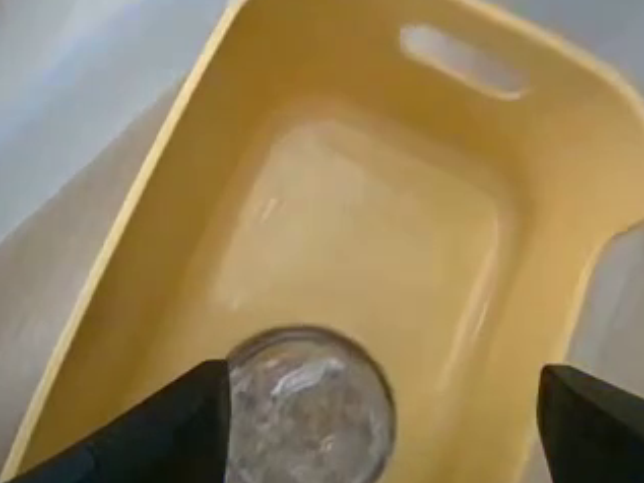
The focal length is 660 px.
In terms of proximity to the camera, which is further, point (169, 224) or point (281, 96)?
point (281, 96)

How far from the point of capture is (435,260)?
194 mm

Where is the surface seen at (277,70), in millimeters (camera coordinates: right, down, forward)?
(-12, -44, 170)

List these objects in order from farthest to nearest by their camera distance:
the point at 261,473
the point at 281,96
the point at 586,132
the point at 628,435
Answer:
the point at 281,96 > the point at 586,132 > the point at 261,473 > the point at 628,435

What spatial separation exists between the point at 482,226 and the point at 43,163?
0.418ft

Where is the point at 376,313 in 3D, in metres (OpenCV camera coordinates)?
(0.016, 0.021, 0.189)

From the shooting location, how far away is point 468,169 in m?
0.197

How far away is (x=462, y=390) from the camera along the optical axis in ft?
0.607

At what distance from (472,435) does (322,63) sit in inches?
4.18

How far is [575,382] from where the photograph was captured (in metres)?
0.094

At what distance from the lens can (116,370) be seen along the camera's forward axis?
0.503ft

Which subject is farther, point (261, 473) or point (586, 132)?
point (586, 132)

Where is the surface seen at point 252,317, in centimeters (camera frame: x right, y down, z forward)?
(-1.9, 2.1, 18.3)

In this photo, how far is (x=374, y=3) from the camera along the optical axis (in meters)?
0.152

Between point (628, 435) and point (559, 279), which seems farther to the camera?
point (559, 279)

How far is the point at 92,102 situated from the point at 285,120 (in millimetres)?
55

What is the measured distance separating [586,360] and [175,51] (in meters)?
0.154

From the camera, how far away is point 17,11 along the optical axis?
0.623ft

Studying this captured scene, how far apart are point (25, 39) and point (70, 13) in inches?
0.59

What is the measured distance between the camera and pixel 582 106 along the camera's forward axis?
0.516 ft

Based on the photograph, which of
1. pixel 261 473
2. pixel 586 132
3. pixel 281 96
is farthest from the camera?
pixel 281 96

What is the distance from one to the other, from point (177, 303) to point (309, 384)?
0.055 m

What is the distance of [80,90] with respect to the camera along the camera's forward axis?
0.186 meters
